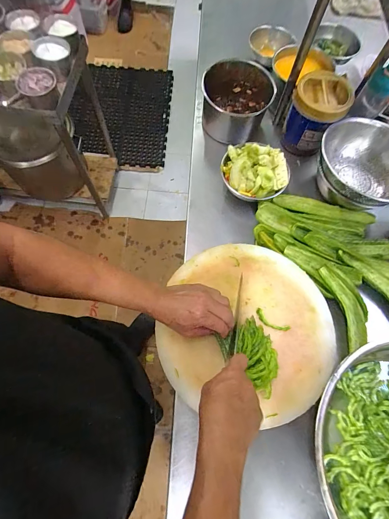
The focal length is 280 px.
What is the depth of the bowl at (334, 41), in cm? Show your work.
Edge pixels: (319, 26), (355, 56)
Physical span ≈ 15.2 cm
Span in pixels = sqrt((355 - 319)^2 + (56 - 26)^2) = 47 px
Depth = focal length * physical span / span in pixels = 280 * 15.2 / 47 = 90.6 cm
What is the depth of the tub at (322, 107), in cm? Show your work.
Edge pixels: (337, 74), (287, 151)
Physical span ≈ 24.8 cm
Span in pixels = sqrt((337 - 287)^2 + (151 - 74)^2) = 92 px
Depth = focal length * physical span / span in pixels = 280 * 24.8 / 92 = 75.5 cm
